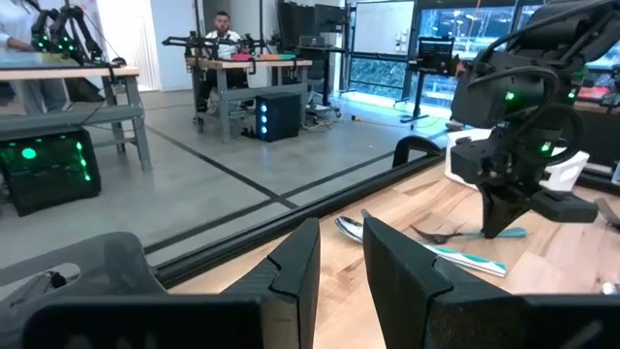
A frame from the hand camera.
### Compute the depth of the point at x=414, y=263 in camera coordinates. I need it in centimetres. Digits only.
7.1

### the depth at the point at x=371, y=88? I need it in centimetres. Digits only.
514.7

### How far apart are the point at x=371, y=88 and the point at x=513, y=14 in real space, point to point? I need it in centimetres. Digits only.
209.8

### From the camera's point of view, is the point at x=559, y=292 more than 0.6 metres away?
No.

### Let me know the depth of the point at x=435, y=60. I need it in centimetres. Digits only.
375.1

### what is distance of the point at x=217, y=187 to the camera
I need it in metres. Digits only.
2.372

